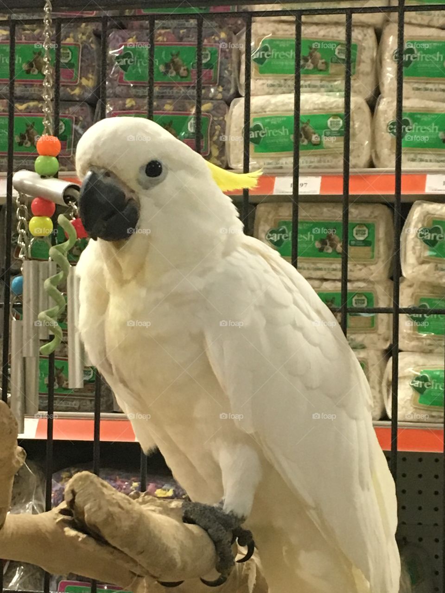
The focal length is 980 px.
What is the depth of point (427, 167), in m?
1.114
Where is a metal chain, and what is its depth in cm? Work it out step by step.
Location: (22, 227)
Edges: (20, 193), (23, 260)
Size in pixels = √((23 − 20)² + (260 − 193)²) = 67 px
Physical size ≈ 6.2 cm
Distance from the camera = focal length × physical size ÷ size in pixels = 980 × 6.2 ÷ 67 = 90.7 cm
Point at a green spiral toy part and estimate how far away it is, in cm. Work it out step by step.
Location: (54, 283)
Edges: (47, 355), (66, 217)
Size in pixels = √((66 − 47)² + (355 − 217)²) = 139 px
Physical size ≈ 12.5 cm
Distance from the camera = focal length × physical size ÷ size in pixels = 980 × 12.5 ÷ 139 = 88.1 cm
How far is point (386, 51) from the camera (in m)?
1.164
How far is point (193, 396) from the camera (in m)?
0.840
